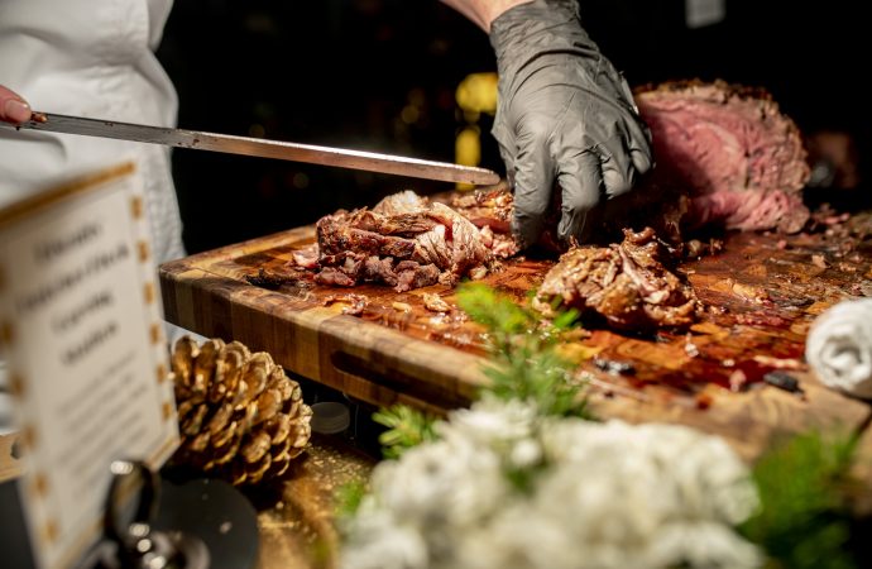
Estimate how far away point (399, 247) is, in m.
1.208
